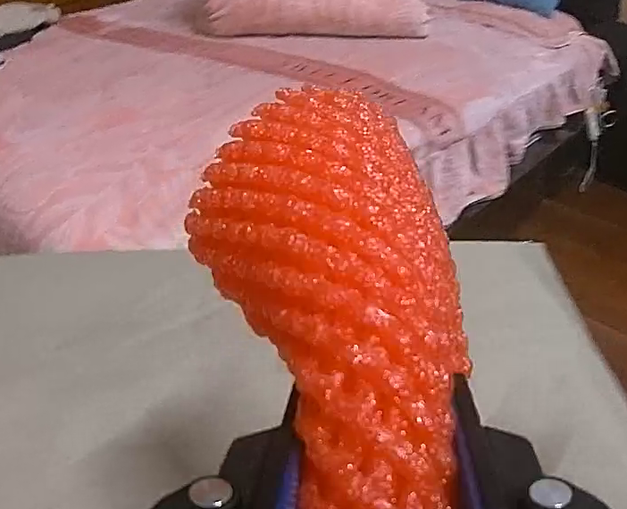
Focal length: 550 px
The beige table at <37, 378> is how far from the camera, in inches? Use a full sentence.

From where the picture was taken, the beige table at <37, 378> is about 13.7 in away.

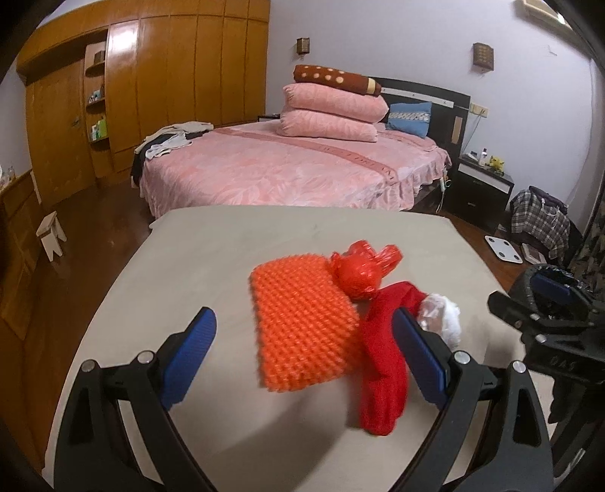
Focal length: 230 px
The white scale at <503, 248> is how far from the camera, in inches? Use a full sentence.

From where the picture was taken, the white scale at <503, 248> is about 49.4 in away.

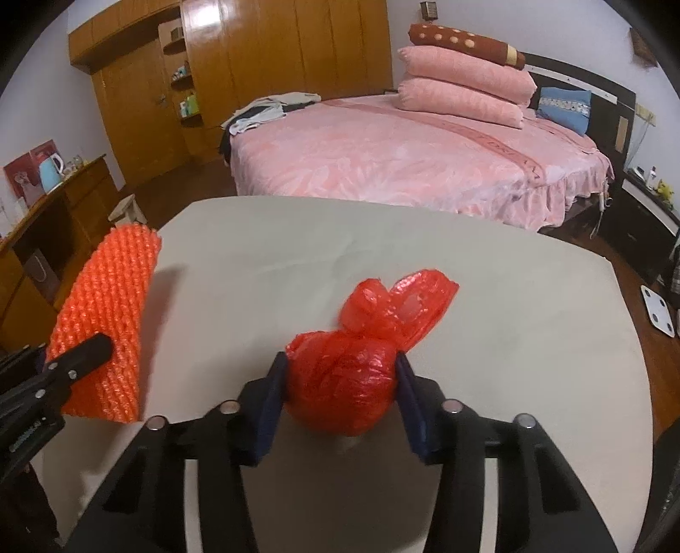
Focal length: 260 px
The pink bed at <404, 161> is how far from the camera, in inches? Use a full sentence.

From where the picture was taken, the pink bed at <404, 161> is about 19.2 in away.

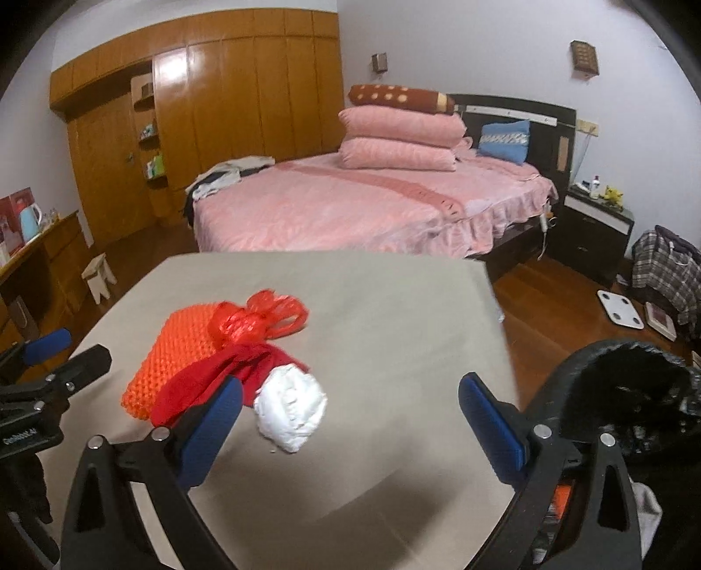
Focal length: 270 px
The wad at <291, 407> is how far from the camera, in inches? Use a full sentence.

From where the picture was taken, the wad at <291, 407> is about 6.3 in away.

